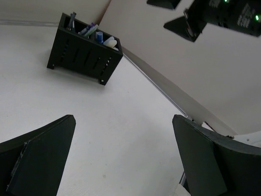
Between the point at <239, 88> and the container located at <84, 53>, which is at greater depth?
My answer is the point at <239, 88>.

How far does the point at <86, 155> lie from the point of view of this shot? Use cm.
About 36.9 cm.

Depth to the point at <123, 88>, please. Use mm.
621 mm, roughly.

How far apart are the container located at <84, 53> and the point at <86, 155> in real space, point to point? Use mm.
I get 280 mm.

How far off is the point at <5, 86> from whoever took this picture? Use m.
Somewhere near 0.376 m.

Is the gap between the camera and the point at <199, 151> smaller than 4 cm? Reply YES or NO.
NO.

